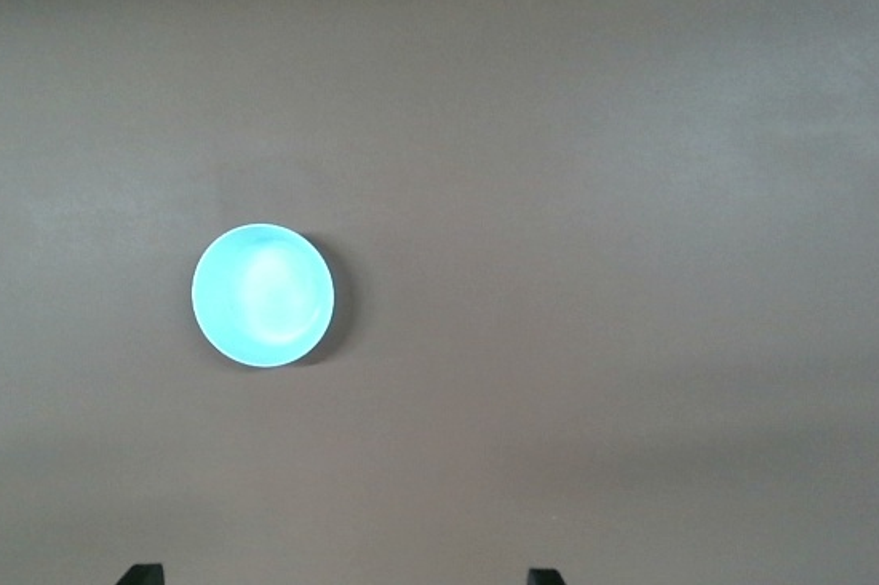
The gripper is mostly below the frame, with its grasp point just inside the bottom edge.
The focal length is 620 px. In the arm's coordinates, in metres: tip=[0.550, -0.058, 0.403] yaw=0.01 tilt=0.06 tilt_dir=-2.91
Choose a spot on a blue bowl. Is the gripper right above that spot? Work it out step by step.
Blue bowl: at (262, 278)
Spot straight below the gripper: (401, 365)
Gap right in the picture ≈ -0.123 m
Gap up in the picture ≈ 0.080 m
Picture right, in the arm's axes = (cos(yaw), sin(yaw)) = (cos(0.01), sin(0.01)) = (1.000, 0.010)
Picture up, in the arm's axes = (-sin(yaw), cos(yaw)) = (-0.010, 1.000)
Move = gap right × picture right + gap up × picture up = -0.123 × (1.000, 0.010) + 0.080 × (-0.010, 1.000) = (-0.124, 0.079) m
New position = tip + move = (0.550, -0.058) + (-0.124, 0.079) = (0.426, 0.021) m
Distance to move = √((-0.124)² + 0.079²) = 0.147 m
Lined up (within 0.02 m)? 0.147 ≥ 0.02, so no
